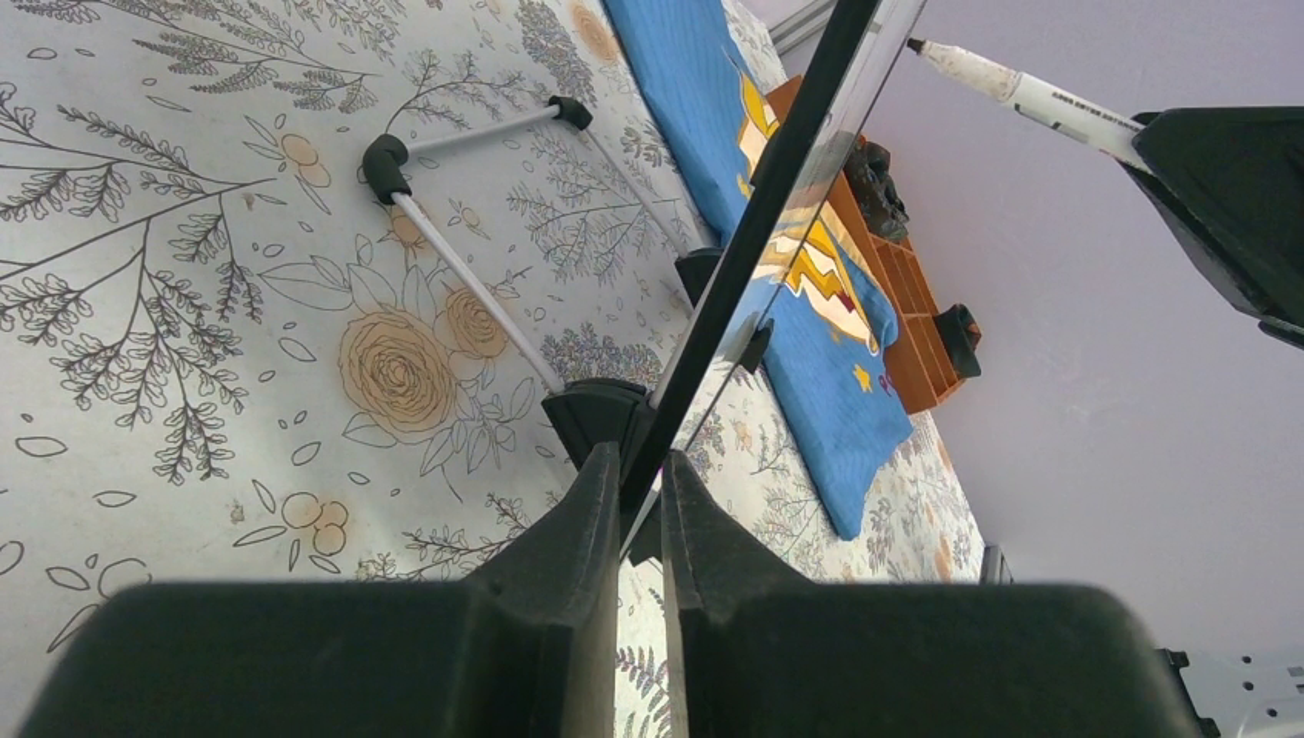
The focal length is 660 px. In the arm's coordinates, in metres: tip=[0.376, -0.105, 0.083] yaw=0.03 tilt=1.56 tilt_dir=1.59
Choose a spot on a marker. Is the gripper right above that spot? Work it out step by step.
Marker: at (1101, 129)
Spot straight below the gripper: (439, 547)
Error right in the picture ≈ 0.062 m
Error up in the picture ≈ 0.095 m
Picture right, in the arm's axes = (cos(yaw), sin(yaw)) = (cos(0.03), sin(0.03)) = (1.000, 0.030)
Picture up, in the arm's axes = (-sin(yaw), cos(yaw)) = (-0.030, 1.000)
Move = error right × picture right + error up × picture up = 0.062 × (1.000, 0.030) + 0.095 × (-0.030, 1.000) = (0.059, 0.097) m
Goal = tip + move = (0.376, -0.105) + (0.059, 0.097) = (0.435, -0.008) m
Distance to move = √(0.059² + 0.097²) = 0.114 m
Lined up (within 0.02 m)? 0.114 ≥ 0.02, so no
